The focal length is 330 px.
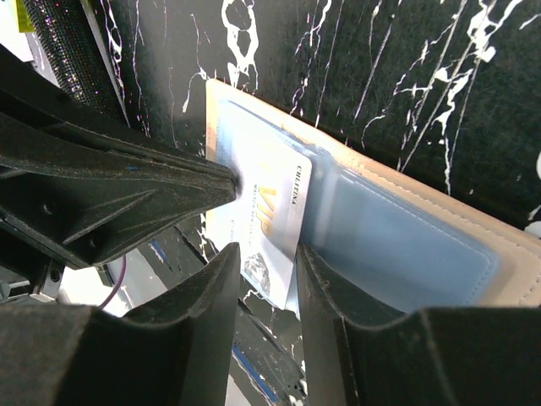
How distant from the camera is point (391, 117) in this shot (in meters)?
0.102

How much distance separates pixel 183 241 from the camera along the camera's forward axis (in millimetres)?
302

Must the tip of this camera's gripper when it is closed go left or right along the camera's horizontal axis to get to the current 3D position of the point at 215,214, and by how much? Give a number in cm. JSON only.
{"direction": "left", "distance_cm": 3.3}

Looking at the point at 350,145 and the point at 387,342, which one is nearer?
the point at 387,342

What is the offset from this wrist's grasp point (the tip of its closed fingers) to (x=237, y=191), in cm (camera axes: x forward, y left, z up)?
(2.5, 1.6, 2.8)

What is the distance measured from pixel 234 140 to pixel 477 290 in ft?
0.386

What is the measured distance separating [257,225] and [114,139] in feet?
0.252

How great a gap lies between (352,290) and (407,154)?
46mm

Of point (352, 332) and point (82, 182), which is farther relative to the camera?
point (82, 182)

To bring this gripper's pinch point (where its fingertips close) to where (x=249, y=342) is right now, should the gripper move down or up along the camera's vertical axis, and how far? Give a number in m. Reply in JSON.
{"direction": "down", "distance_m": 0.091}

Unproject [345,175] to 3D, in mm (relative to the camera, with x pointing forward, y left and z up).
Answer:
(121, -27, 11)

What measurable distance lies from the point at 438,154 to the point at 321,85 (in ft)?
0.156

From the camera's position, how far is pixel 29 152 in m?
0.115

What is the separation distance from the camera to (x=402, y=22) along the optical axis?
0.295 ft

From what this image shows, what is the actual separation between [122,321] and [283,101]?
11.4cm

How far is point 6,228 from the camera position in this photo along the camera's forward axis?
0.131m

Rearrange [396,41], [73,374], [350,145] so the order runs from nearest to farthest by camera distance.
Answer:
[73,374]
[396,41]
[350,145]

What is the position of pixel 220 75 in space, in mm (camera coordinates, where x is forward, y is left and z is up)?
(164, 25, 65)

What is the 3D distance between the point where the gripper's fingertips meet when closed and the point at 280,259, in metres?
0.018

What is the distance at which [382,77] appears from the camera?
0.100 m

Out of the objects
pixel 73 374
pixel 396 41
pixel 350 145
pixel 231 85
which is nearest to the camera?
pixel 73 374

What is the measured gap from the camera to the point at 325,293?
8.7 cm

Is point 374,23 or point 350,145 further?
point 350,145

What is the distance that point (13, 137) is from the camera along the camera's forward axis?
113 mm

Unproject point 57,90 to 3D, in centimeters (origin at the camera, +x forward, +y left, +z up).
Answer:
(13.6, 8.9, 4.8)

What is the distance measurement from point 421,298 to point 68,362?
110 mm

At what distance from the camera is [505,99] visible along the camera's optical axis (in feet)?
0.257
